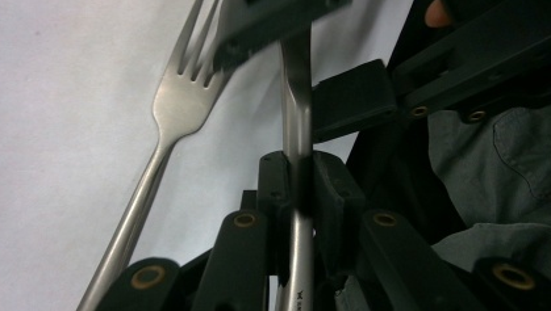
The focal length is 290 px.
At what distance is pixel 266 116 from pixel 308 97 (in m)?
0.051

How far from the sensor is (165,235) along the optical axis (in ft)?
0.415

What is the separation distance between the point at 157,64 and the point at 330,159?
0.086 meters

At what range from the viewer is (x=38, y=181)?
11.2 centimetres

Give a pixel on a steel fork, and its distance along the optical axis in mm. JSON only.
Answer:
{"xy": [174, 109], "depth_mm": 124}

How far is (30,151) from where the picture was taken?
0.363 ft

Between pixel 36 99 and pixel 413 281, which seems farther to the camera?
pixel 36 99

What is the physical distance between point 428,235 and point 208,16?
226mm

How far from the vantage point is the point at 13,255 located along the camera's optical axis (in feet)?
0.364

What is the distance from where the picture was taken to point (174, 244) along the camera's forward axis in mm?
128

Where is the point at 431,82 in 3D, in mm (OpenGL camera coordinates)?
(54, 26, -99)

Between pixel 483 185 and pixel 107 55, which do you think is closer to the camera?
pixel 107 55

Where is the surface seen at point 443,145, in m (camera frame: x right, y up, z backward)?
(0.137, 0.009, -0.232)

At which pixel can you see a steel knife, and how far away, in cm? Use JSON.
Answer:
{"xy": [297, 129], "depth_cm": 8.8}

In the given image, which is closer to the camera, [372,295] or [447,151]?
[372,295]

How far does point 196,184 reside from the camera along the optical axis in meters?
0.129

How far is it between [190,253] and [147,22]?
103mm

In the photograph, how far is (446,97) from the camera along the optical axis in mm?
97

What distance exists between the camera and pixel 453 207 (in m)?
0.234
